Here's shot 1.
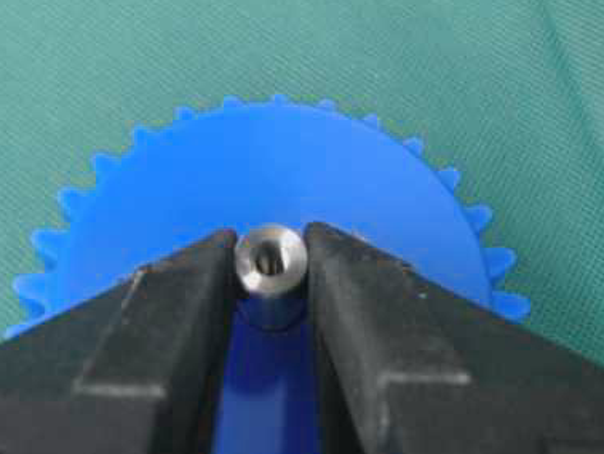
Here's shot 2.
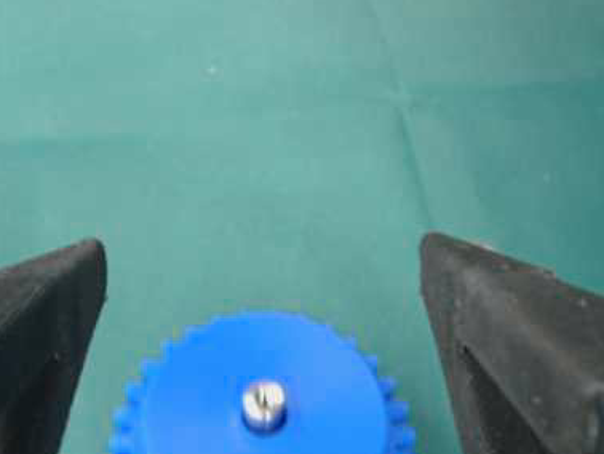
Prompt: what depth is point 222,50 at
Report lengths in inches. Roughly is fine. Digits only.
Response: 18

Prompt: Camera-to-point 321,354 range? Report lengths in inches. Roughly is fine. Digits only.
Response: 12

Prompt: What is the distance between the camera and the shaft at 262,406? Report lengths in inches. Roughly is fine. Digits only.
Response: 11

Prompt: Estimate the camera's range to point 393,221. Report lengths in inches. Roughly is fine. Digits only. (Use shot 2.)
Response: 16

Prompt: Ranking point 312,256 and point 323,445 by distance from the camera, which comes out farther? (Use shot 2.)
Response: point 312,256

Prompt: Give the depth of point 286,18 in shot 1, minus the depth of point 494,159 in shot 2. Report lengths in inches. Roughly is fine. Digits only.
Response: -7

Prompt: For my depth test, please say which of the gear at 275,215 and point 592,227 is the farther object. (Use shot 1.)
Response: point 592,227

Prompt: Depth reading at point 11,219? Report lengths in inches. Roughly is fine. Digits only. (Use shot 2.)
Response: 15

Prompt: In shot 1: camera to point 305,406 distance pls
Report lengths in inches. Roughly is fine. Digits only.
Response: 6

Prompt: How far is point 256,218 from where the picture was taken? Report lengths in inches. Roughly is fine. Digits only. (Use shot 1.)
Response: 7

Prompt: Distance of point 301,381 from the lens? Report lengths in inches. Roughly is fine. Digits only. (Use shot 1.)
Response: 7

